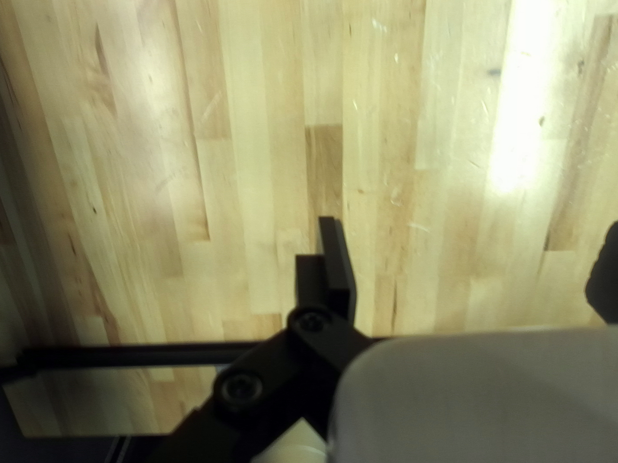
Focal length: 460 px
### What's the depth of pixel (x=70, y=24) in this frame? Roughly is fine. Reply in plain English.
The range from the camera to pixel (x=70, y=24) is 39 centimeters.

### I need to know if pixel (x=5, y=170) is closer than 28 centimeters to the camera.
no

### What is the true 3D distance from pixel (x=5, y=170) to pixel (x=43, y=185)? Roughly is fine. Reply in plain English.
The real-world distance between pixel (x=5, y=170) and pixel (x=43, y=185) is approximately 4 centimeters.

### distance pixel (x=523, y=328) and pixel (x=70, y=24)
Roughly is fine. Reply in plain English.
The distance from pixel (x=523, y=328) to pixel (x=70, y=24) is 56 centimeters.

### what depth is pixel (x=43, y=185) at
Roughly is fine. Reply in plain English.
The distance from the camera to pixel (x=43, y=185) comes out to 45 centimeters.

